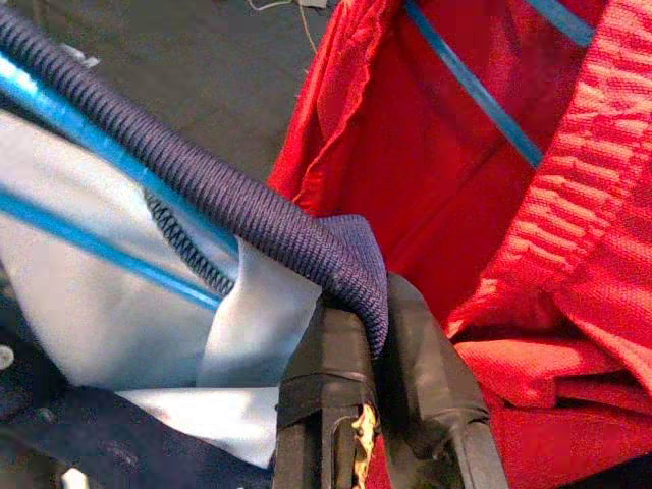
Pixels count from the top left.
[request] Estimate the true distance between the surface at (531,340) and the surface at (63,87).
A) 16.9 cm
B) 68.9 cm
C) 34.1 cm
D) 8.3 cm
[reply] A
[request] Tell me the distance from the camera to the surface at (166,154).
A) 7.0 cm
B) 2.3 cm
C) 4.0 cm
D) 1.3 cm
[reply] A
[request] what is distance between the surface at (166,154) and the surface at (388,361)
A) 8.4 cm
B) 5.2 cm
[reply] B
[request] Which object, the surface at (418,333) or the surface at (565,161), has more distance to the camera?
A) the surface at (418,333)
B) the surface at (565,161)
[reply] B
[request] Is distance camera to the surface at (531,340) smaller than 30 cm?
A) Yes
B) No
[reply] A
